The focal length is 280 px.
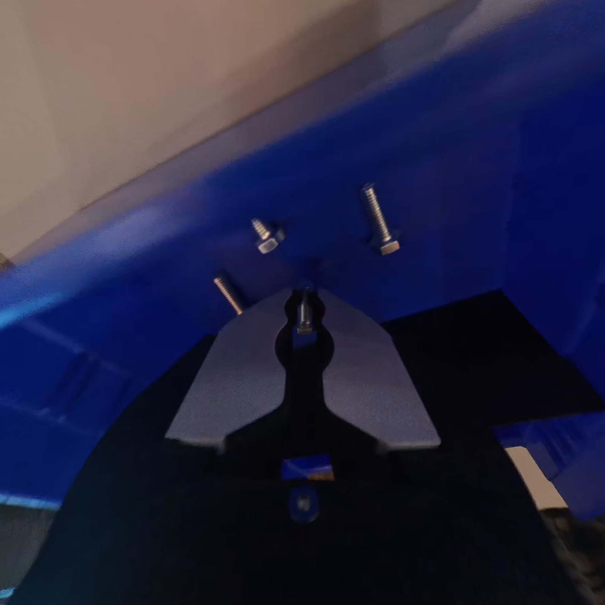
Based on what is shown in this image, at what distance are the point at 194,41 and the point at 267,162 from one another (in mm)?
42

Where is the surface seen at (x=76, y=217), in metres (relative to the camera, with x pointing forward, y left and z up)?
(0.126, 0.100, 0.037)

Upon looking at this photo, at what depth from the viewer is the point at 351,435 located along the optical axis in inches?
2.59

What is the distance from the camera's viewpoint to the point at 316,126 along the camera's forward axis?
3.65 inches

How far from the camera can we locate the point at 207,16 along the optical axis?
0.087 m

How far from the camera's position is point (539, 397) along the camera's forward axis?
119 millimetres

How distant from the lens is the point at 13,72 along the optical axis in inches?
3.76

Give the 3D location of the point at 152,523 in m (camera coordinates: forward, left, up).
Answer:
(0.045, 0.025, -0.037)

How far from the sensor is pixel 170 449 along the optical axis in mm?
60

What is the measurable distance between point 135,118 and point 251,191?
1.91 inches

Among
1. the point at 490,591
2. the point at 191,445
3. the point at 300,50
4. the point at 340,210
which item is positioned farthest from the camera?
the point at 340,210

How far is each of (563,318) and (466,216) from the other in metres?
0.061

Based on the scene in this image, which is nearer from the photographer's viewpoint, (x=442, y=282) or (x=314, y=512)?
(x=314, y=512)

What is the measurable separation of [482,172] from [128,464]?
0.502 feet

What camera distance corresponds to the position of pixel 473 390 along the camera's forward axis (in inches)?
5.20

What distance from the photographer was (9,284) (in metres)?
0.068

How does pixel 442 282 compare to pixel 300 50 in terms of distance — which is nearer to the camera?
pixel 300 50

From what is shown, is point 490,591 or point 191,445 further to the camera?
point 191,445

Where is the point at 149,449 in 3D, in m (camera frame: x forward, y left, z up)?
(0.060, 0.033, -0.033)

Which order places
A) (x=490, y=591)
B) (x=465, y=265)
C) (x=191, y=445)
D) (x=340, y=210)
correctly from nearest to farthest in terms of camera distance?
(x=490, y=591) → (x=191, y=445) → (x=340, y=210) → (x=465, y=265)

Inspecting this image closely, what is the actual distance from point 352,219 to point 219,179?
0.202 ft

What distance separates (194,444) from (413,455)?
4.9 cm

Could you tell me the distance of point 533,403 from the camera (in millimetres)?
119
